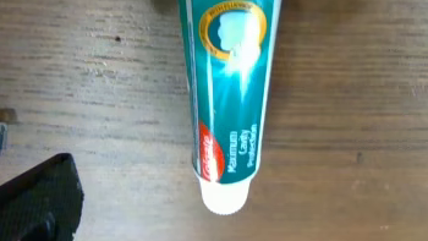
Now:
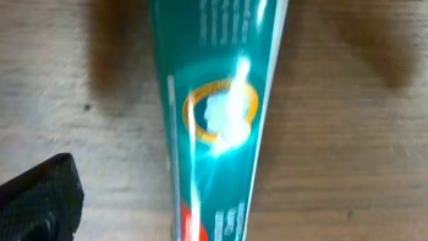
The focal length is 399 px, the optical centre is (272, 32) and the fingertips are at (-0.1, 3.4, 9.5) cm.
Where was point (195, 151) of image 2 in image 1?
[210, 68]
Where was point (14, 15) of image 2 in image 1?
out of view
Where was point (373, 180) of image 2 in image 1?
[381, 120]
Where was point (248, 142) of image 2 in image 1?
[258, 64]
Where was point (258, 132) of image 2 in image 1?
[267, 55]
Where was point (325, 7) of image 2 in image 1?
out of view
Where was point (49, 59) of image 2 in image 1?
out of view
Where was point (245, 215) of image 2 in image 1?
[258, 138]
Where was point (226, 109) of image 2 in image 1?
[238, 29]
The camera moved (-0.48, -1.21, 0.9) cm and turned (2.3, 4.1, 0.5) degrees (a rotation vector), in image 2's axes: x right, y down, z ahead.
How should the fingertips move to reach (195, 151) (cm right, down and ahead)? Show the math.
Same point in image 1: (210, 68)
Lens distortion: small
Corrected for the turn = (210, 68) rotated by (-2.3, -4.1, -0.5) degrees = (180, 86)
Disparity in y = 86 - 151 = -65 px
Pixels from centre = 86 - 32 = 54 px
Depth = (focal length * move down - pixels from centre * move ahead) / disparity = (399 * (-1.21) - 54 * 0.9) / (-65) = (-482.79 - 48.6) / (-65) = -531.39 / (-65) = 8.2 cm
Right of the camera = (x - centre x) * depth / focal length = (195 - 272) * 8.2 / 399 = -1.6 cm
Down from the camera = (y - centre y) * depth / focal length = (151 - 32) * 8.2 / 399 = 2.4 cm
From the fingertips = (right, down, depth) - fingertips = (-1.6, 2.4, 8.2) - (-0.1, 3.4, 9.5) = (-1.5, -1.0, -1.3) cm
Between the fingers? maybe
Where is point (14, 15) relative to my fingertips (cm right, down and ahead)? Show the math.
Same point in image 1: out of view, so can't triangulate
Depth: about 8.3 cm
Right of the camera = (x - centre x) * depth / focal length = (14 - 272) * 8.3 / 399 = -5.4 cm
Down from the camera = (y - centre y) * depth / focal length = (15 - 32) * 8.3 / 399 = -0.4 cm
From the fingertips = (right, down, depth) - fingertips = (-5.4, -0.4, 8.3) - (-0.1, 3.4, 9.5) = (-5.3, -3.8, -1.2) cm
Between the fingers? no
